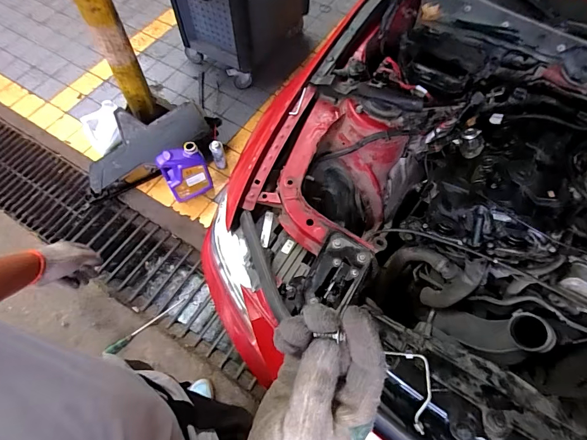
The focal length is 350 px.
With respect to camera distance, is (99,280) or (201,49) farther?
(201,49)

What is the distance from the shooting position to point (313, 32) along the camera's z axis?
226.3cm

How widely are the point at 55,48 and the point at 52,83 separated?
10.32 inches

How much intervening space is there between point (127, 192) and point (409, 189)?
1.277 meters

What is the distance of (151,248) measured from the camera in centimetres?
170.9

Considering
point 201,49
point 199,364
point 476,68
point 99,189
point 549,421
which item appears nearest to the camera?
point 549,421

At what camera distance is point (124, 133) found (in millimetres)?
1596

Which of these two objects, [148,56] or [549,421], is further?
[148,56]

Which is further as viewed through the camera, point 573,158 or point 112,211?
point 112,211

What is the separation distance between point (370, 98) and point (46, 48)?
208.8cm

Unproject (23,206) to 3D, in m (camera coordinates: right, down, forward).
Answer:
(-1.273, -0.064, 1.655)

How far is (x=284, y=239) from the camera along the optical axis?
94.1 centimetres

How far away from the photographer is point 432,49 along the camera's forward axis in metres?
1.113

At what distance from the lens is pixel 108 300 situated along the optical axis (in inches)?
57.92

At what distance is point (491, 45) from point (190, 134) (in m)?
1.240

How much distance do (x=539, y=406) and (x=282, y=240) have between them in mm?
675

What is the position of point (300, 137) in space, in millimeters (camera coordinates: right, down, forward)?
(19, -234, 988)

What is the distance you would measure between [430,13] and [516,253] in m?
0.767

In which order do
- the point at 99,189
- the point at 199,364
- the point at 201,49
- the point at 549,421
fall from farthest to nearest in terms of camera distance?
the point at 201,49 > the point at 99,189 > the point at 199,364 > the point at 549,421

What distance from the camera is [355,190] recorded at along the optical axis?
1.028m

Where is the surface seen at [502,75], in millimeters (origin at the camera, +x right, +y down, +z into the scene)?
(623, -429, 1042)

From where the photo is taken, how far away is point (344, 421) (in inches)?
9.99

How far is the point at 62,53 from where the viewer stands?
2032 millimetres
